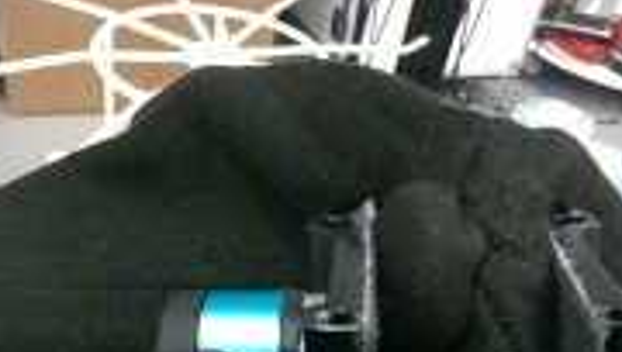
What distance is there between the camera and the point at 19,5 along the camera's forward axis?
2026mm

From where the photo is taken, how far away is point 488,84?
9.480 feet

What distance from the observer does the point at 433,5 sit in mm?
1461

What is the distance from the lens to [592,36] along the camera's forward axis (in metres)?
2.950
